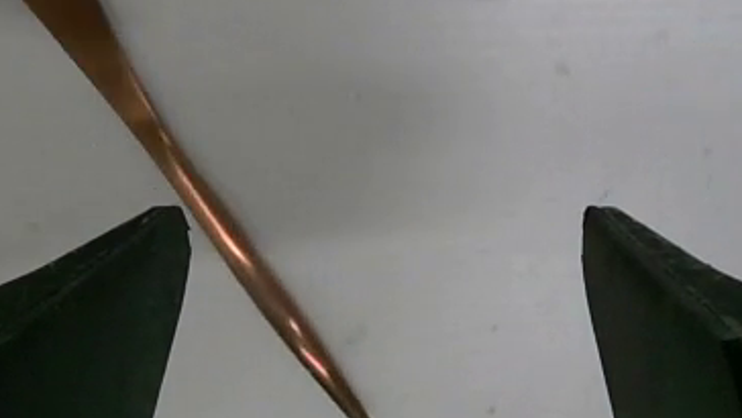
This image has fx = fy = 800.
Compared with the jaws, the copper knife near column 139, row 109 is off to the left.
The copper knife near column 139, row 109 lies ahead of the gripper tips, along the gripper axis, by 41 millimetres.
